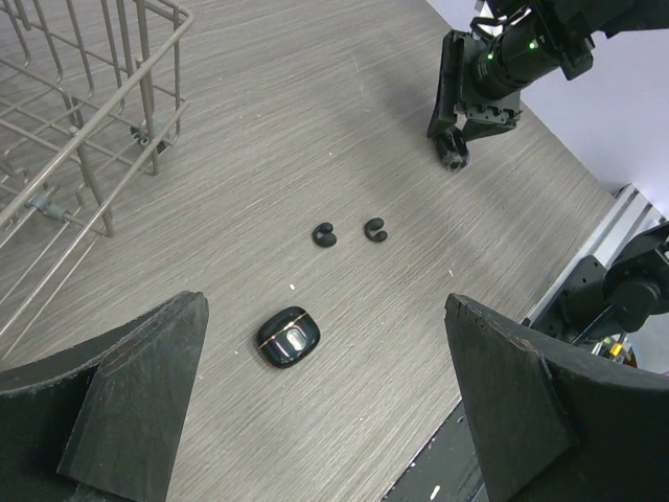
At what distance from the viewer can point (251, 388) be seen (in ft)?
1.116

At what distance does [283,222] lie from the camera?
416 millimetres

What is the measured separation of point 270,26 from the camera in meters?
0.532

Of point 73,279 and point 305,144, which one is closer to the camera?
point 73,279

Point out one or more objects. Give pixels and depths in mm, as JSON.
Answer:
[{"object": "black rounded-square box", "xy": [287, 337], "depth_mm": 344}]

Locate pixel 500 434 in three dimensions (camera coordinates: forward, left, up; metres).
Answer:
(0.103, -0.041, -0.046)

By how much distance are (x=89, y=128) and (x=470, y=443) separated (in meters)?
0.394

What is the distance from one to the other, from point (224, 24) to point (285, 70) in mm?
97

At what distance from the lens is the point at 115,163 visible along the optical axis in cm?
38.0

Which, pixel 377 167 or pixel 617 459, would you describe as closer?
pixel 617 459

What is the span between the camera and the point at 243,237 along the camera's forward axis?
0.393m

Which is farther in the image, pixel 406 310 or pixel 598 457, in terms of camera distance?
pixel 406 310

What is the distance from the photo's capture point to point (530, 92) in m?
0.681

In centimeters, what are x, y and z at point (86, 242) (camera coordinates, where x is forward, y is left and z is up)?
(34.4, 21.1, 0.9)

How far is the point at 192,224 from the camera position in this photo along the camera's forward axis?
38.2 cm

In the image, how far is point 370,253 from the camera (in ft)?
1.427

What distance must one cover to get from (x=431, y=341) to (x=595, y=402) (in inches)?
14.21

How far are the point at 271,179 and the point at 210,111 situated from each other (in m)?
0.102
